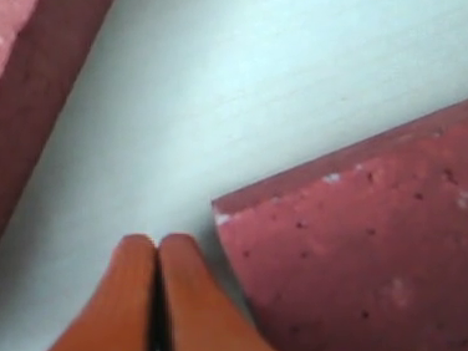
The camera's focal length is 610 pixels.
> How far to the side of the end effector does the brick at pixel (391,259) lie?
About 37 millimetres to the right.
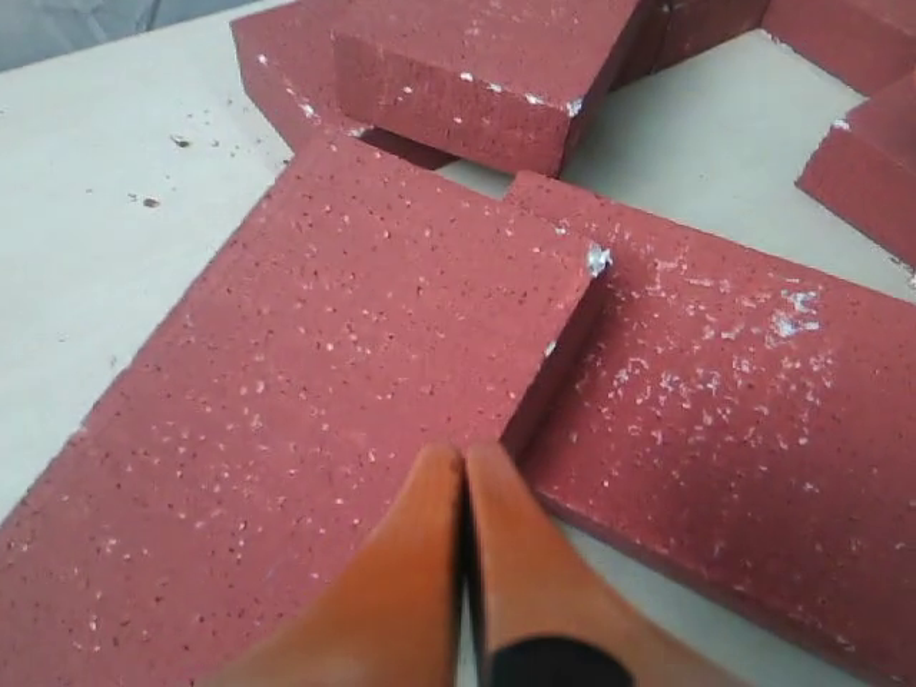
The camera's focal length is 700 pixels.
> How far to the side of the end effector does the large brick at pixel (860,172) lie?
About 213 millimetres to the right.
